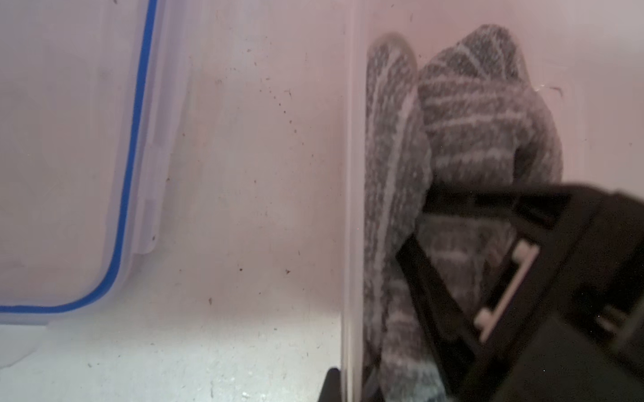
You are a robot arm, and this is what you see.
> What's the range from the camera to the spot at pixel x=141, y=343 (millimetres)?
131
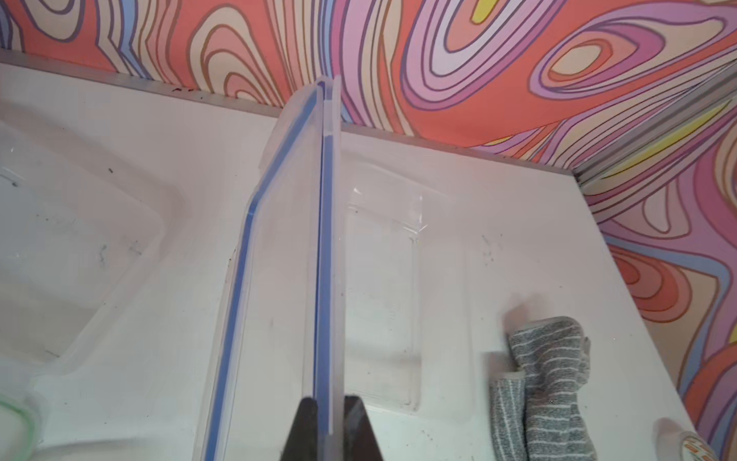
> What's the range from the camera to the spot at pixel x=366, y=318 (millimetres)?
400
